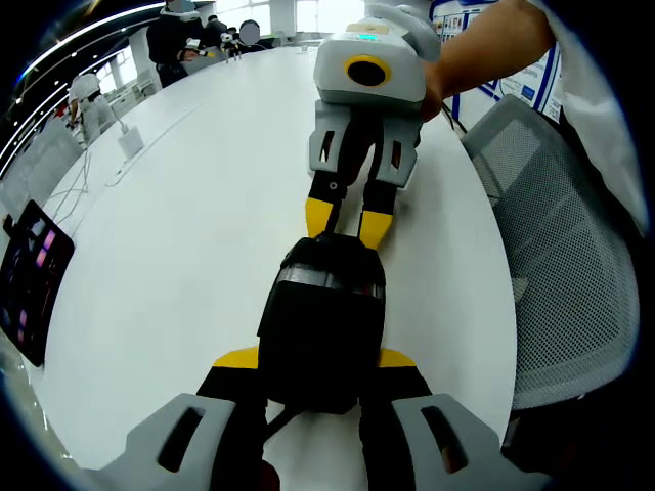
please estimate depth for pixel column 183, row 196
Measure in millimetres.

Estimated at 211 mm.

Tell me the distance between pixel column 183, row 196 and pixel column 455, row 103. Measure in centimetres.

363.4 cm or so.

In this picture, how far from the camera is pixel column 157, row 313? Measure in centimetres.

Around 14.0 cm.

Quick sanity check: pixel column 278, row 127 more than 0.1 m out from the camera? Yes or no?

Yes.

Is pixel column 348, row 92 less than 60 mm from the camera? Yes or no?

No.

